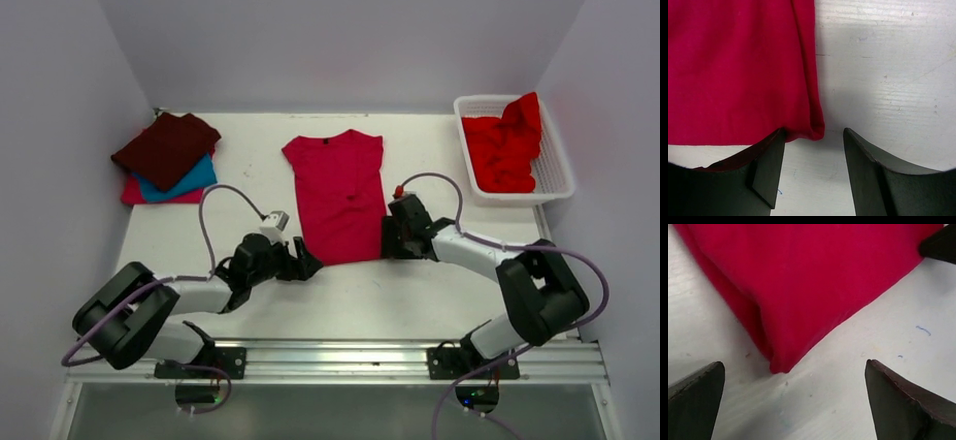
the crimson shirt at x=791, y=238 left/right from fingers: 3 mm to the left.
the crimson shirt at x=791, y=238 depth (from camera): 182 mm.
